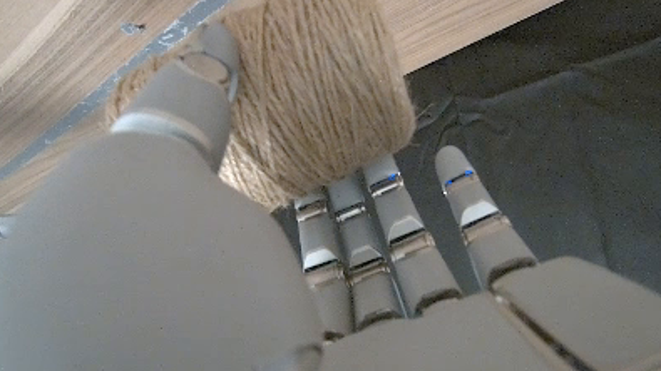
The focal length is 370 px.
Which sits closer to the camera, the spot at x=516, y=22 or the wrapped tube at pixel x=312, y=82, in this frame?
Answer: The wrapped tube at pixel x=312, y=82
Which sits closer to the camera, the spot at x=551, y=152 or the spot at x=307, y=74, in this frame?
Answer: The spot at x=307, y=74
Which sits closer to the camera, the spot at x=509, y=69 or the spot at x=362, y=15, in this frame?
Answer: The spot at x=362, y=15
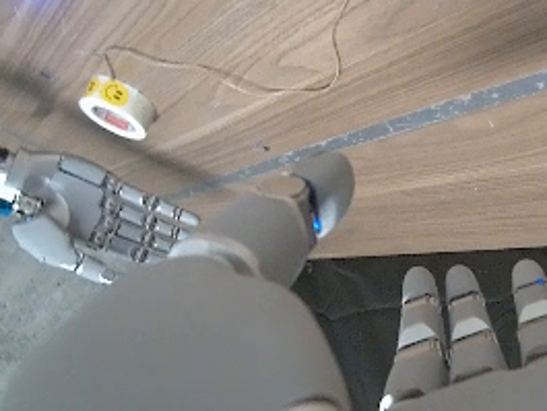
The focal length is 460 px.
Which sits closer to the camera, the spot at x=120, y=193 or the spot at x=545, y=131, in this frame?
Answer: The spot at x=545, y=131
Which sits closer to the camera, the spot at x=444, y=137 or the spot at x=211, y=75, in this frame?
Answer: The spot at x=444, y=137
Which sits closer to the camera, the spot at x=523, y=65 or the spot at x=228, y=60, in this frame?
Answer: The spot at x=523, y=65
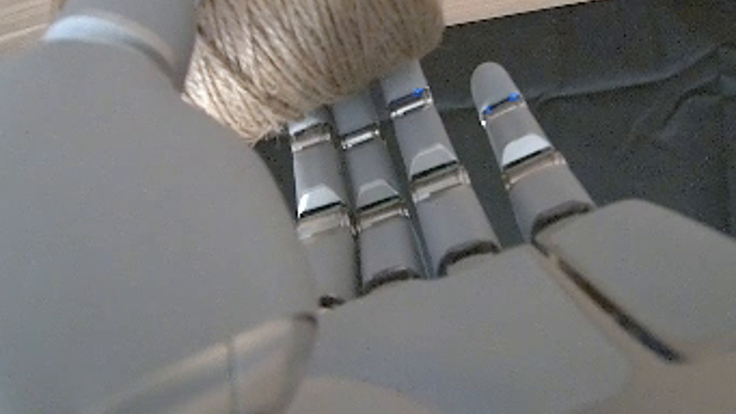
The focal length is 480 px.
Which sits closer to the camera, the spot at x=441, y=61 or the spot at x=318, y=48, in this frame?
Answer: The spot at x=318, y=48
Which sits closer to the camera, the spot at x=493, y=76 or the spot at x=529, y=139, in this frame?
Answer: The spot at x=529, y=139
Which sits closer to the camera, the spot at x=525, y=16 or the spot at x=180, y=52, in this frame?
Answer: The spot at x=180, y=52
